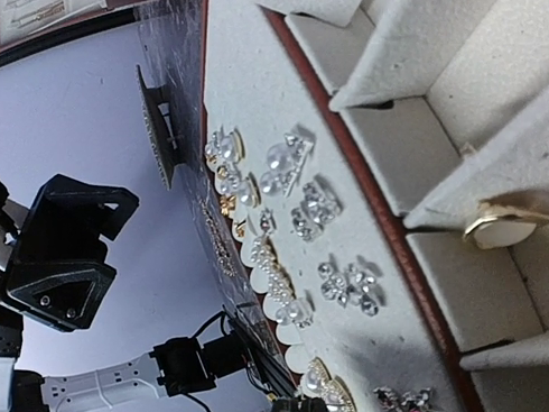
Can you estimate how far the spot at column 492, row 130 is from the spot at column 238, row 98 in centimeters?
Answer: 8.1
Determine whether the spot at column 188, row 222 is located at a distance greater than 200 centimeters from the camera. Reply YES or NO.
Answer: NO.
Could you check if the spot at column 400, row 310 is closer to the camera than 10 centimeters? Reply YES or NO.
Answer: YES.
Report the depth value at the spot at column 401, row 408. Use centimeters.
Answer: 7.1
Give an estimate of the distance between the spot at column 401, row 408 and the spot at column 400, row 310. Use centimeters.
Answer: 2.6
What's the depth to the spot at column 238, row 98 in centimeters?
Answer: 11.9
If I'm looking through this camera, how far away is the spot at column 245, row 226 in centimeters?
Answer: 17.1
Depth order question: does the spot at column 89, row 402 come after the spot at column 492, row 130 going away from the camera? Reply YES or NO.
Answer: YES.
